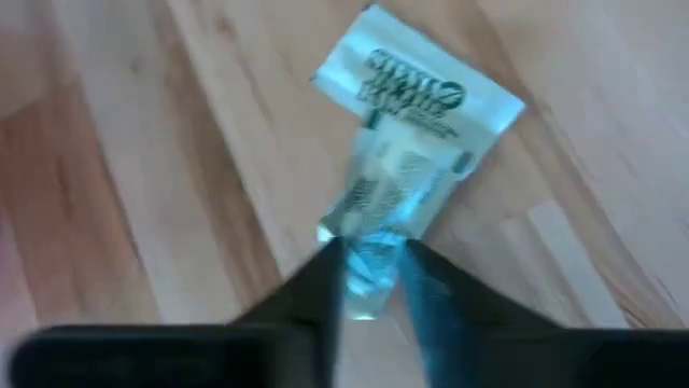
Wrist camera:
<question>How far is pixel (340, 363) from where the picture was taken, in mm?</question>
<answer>Roughly 98 mm from the viewpoint.</answer>
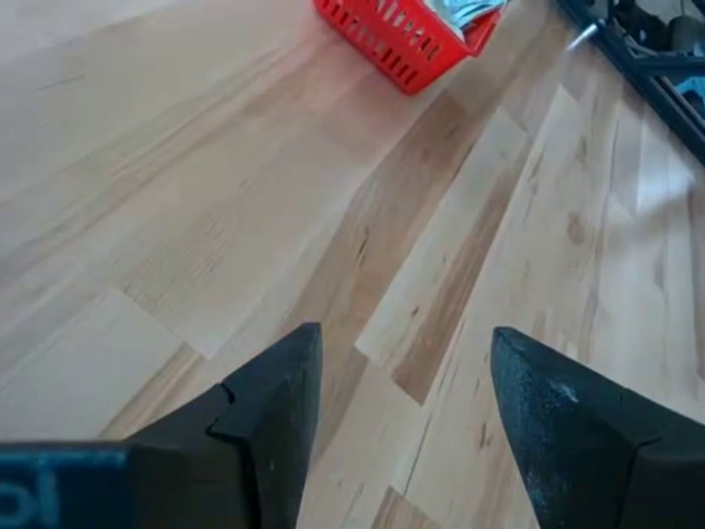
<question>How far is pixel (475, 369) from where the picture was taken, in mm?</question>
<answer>Roughly 243 mm from the viewpoint.</answer>
